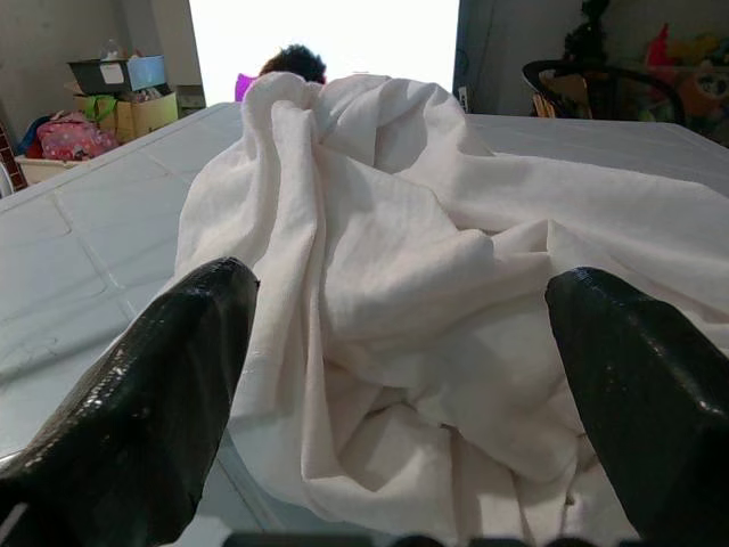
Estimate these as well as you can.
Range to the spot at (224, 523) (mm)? approx. 153 millimetres
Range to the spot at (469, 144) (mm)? approx. 204 millimetres
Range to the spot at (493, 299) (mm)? approx. 148 millimetres
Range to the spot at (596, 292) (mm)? approx. 87 millimetres
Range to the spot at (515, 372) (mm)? approx. 150 millimetres
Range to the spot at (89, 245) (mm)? approx. 350 millimetres
